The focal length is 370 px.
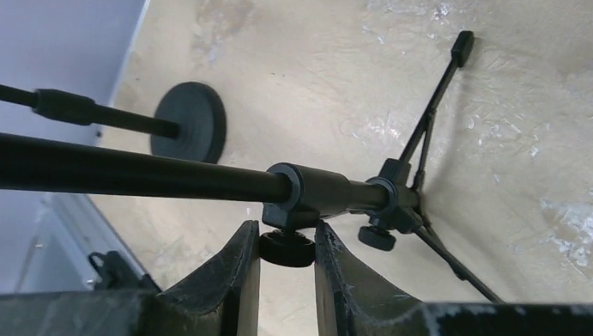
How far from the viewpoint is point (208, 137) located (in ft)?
1.20

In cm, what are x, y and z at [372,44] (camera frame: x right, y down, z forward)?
(5.8, -9.5, 29.2)

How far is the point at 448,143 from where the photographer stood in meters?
0.25

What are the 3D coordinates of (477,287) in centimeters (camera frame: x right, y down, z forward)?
(10.7, 7.1, 21.7)

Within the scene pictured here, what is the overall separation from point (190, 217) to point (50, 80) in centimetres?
29.9

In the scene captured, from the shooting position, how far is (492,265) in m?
0.23

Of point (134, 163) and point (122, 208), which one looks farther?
point (122, 208)

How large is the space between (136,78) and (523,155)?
1.430 feet

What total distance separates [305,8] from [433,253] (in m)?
0.23

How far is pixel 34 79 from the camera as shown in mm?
486

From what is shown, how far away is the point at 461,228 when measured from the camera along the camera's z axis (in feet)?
0.79

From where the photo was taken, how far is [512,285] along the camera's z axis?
22.2cm

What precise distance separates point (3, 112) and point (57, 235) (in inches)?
7.38

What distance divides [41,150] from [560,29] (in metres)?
0.27

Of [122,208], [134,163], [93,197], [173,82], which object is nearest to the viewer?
[134,163]

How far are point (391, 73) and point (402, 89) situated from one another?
16 mm

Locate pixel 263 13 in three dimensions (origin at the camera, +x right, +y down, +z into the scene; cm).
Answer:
(-3.1, -14.7, 36.0)

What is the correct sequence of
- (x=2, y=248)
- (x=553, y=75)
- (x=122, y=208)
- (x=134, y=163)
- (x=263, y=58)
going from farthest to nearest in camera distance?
1. (x=2, y=248)
2. (x=122, y=208)
3. (x=263, y=58)
4. (x=553, y=75)
5. (x=134, y=163)

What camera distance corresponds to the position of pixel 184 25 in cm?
42.8

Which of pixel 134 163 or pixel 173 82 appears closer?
pixel 134 163

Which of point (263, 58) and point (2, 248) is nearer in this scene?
point (263, 58)

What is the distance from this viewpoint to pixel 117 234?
467 mm

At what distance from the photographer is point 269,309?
32.1 centimetres
